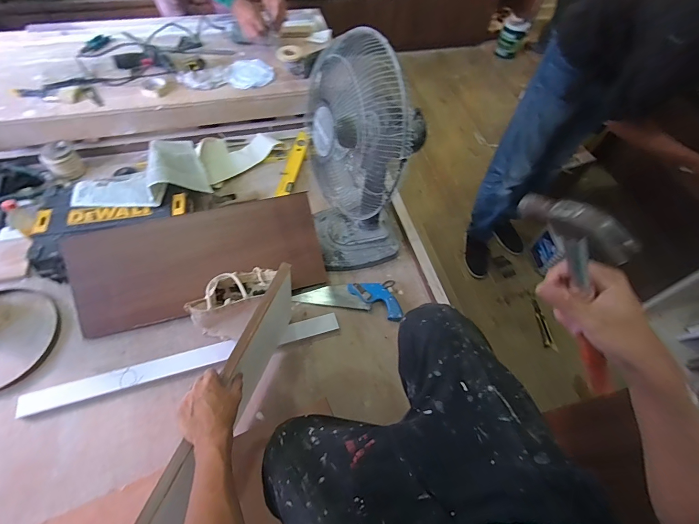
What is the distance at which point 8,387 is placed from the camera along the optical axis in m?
0.92

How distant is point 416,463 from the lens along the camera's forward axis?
0.55 m

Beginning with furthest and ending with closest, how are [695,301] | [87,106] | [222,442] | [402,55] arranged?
[402,55]
[695,301]
[87,106]
[222,442]

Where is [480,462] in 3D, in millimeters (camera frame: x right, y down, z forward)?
(193, 295, 519)

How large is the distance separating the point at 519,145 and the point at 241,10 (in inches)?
44.57

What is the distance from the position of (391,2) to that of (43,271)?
7.815 feet

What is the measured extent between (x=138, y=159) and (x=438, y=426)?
140.3 centimetres

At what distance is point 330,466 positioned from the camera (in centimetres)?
59.1

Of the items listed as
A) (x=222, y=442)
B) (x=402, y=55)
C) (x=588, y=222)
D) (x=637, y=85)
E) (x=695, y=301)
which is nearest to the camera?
(x=588, y=222)

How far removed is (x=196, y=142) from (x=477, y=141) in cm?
160.5

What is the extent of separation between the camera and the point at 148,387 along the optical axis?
90.2 centimetres

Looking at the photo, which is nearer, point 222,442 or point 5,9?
point 222,442

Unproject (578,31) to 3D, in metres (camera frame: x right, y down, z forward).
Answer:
(0.617, -0.622, 0.951)

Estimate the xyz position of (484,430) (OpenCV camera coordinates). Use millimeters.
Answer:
(199, 248, 518)

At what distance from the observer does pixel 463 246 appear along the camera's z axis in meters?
1.64

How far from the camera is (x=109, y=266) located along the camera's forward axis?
1.00 metres

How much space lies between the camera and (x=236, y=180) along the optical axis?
4.448 ft

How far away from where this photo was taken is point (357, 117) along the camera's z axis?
31.62 inches

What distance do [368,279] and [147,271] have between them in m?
0.66

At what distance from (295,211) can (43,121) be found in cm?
93.9

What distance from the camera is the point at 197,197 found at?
122.2 cm

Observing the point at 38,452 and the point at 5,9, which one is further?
the point at 5,9
